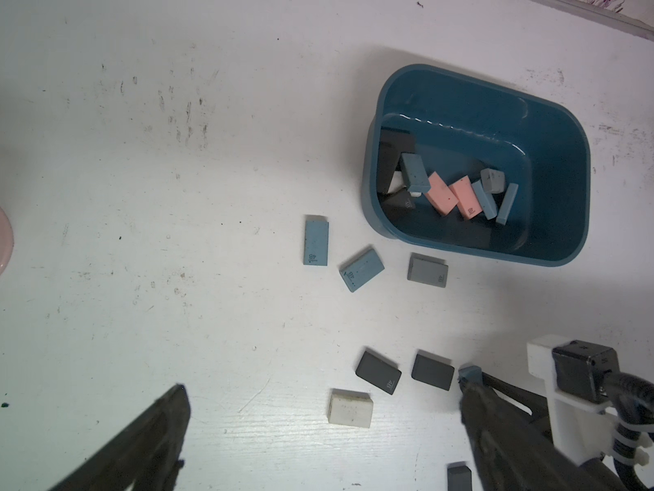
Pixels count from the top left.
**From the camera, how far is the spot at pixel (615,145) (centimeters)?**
around 39.2 cm

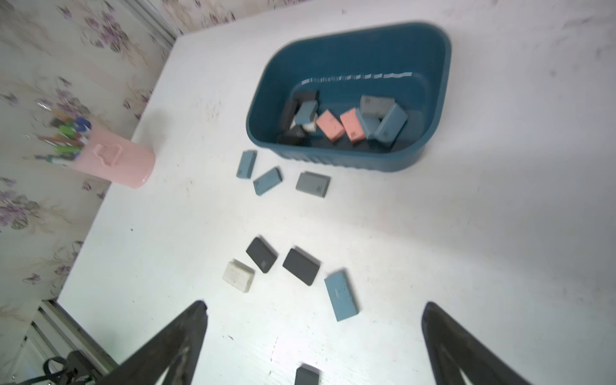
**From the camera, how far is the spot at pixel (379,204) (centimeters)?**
around 26.7 cm

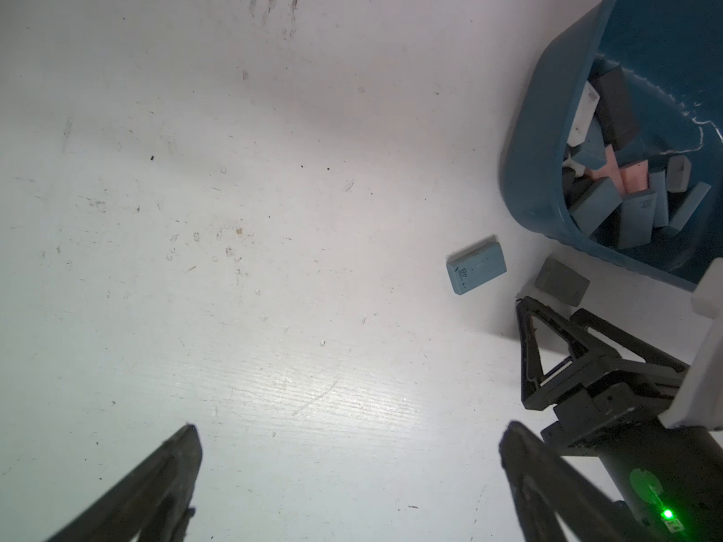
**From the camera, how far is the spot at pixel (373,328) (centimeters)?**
around 24.0 cm

